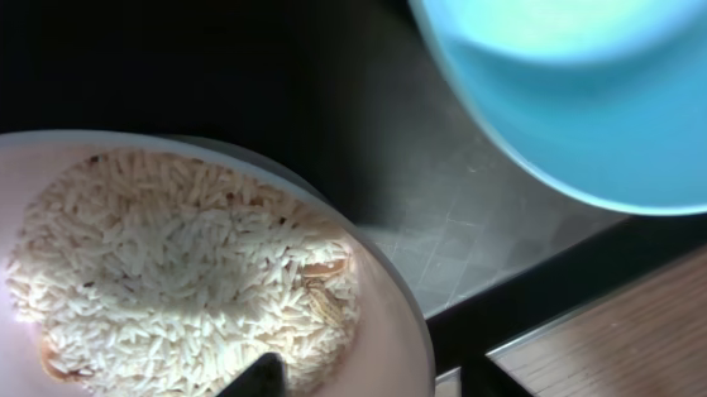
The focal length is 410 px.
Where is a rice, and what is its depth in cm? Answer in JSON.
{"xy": [167, 247], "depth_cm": 10.5}
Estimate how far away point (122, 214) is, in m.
0.099
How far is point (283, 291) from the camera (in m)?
0.114
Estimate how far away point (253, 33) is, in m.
0.098
